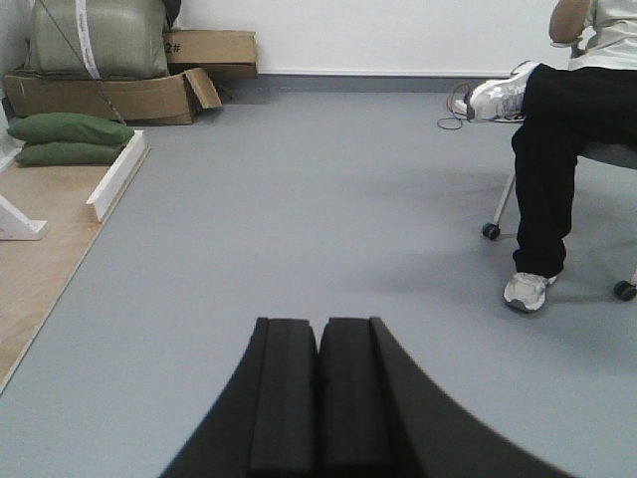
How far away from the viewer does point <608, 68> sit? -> 136cm
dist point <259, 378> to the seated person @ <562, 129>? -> 138cm
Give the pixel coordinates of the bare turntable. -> The camera can't see the bare turntable from here.
